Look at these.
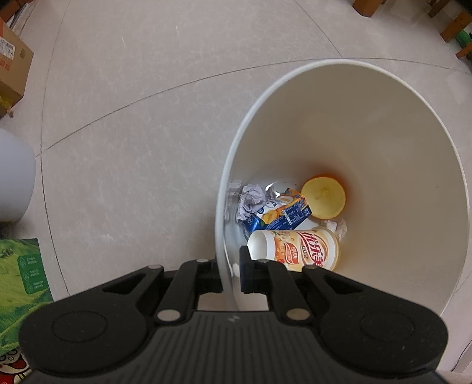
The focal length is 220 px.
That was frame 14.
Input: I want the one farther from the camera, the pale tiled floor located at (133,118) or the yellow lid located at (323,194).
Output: the pale tiled floor
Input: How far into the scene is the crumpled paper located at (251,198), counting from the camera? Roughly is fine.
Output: 33 centimetres
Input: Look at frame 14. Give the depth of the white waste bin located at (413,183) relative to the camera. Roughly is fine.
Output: 19 centimetres
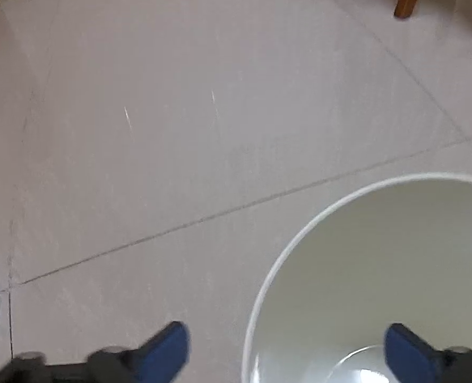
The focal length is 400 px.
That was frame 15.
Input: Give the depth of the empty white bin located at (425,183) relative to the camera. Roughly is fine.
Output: 24 centimetres
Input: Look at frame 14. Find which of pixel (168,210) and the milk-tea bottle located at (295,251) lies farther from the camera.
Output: pixel (168,210)
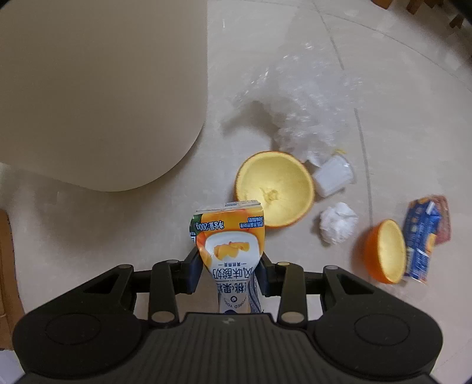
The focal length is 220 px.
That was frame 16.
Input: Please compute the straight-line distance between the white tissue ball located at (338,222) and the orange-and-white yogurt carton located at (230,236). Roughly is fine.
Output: 15 centimetres
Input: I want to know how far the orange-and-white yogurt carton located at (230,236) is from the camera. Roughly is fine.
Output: 11 centimetres
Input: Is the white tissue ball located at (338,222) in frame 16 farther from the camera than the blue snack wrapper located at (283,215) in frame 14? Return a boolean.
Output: false
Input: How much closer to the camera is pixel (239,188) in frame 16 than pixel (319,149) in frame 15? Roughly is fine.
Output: 41 centimetres
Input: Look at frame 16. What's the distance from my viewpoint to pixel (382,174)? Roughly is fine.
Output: 25 centimetres
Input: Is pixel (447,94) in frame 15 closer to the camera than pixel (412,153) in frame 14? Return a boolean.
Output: false
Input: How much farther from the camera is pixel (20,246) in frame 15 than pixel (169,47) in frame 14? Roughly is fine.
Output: 18 centimetres
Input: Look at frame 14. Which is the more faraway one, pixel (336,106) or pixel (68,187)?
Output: pixel (68,187)
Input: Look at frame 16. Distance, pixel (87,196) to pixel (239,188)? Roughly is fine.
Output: 20 centimetres
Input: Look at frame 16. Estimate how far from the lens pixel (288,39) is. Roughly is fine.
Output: 29 centimetres
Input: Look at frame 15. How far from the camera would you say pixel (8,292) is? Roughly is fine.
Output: 54 centimetres
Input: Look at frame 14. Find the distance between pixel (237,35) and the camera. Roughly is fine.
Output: 42 centimetres
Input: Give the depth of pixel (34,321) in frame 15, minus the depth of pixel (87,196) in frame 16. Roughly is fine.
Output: 26 centimetres
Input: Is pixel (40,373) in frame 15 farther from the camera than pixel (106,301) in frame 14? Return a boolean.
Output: true
